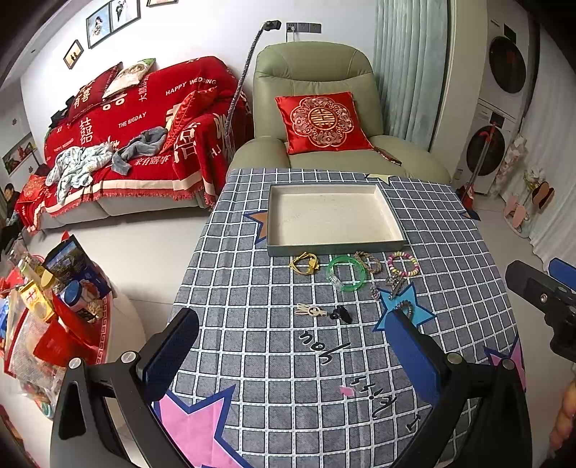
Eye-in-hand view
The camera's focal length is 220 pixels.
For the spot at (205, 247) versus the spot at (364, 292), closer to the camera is the spot at (364, 292).
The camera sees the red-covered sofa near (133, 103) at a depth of 113.0 cm.
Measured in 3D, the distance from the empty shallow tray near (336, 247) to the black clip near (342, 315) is 13.8 cm.
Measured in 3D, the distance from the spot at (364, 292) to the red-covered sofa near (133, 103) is 195.7 cm.
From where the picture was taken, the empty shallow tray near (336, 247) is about 43.3 cm away.
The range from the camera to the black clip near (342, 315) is 35.5 cm.
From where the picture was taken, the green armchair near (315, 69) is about 97.2 cm away.
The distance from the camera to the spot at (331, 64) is 95.5 cm.
